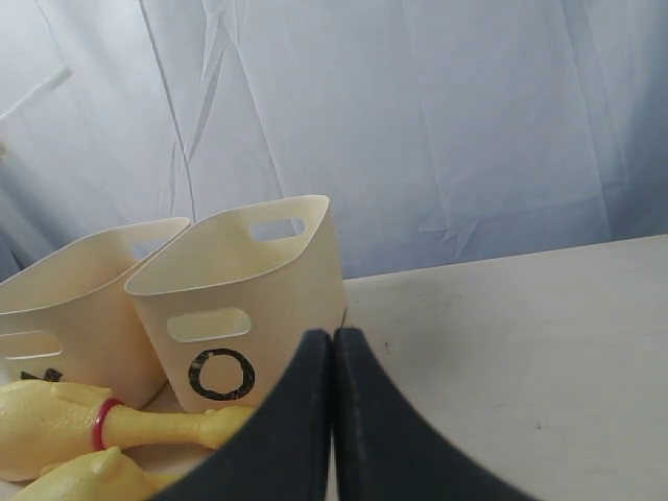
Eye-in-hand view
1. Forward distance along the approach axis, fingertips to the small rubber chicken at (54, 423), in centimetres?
26.1
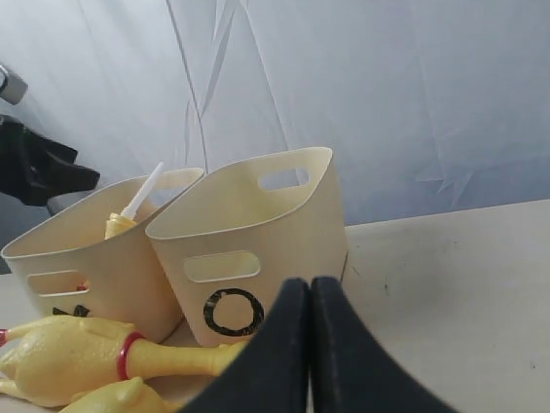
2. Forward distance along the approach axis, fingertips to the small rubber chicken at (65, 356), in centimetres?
27.1
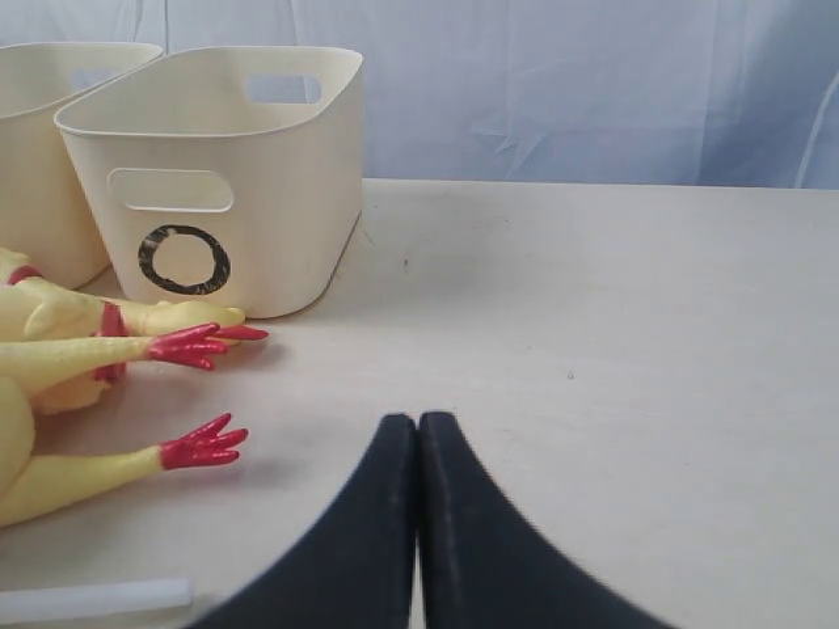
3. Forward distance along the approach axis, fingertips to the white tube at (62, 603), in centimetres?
11.4
